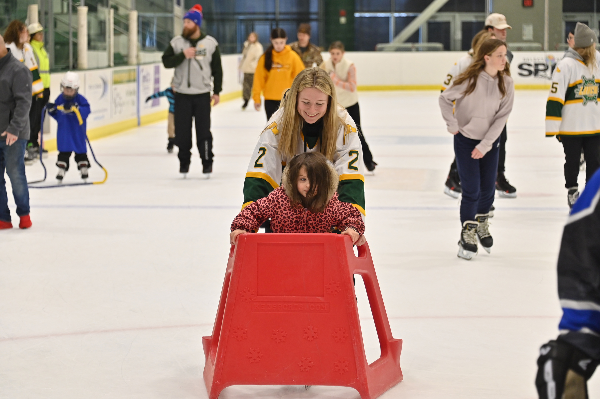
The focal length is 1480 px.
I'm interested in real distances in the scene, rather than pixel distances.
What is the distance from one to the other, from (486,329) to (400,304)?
739 millimetres

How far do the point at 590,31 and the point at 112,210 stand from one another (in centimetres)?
380

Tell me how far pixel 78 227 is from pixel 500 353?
4.82 metres

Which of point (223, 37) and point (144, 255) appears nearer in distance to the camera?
point (144, 255)

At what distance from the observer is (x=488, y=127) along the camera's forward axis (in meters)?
7.72

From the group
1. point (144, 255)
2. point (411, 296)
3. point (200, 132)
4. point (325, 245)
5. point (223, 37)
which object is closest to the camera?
point (325, 245)

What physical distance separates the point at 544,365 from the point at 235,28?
108 feet

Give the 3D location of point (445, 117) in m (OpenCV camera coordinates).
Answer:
(0.77, -0.43, 7.81)

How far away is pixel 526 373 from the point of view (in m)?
4.87

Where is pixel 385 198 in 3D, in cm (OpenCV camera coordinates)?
(67, -1, 1160)

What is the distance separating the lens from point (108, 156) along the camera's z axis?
648 inches

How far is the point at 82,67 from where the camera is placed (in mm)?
18869

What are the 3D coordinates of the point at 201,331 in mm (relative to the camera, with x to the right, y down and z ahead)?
(-383, 514, 5765)

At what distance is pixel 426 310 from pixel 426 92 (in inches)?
1145

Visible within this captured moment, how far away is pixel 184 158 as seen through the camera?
13477 millimetres

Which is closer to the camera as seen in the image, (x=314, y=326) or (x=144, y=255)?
(x=314, y=326)

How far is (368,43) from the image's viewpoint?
1480 inches

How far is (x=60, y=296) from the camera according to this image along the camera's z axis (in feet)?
21.9

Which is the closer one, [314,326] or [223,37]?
[314,326]

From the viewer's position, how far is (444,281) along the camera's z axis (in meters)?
7.15

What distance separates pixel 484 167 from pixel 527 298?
143 centimetres

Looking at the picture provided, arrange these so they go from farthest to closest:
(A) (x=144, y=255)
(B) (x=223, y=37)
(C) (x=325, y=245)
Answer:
(B) (x=223, y=37), (A) (x=144, y=255), (C) (x=325, y=245)

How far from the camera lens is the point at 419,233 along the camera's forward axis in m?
9.26
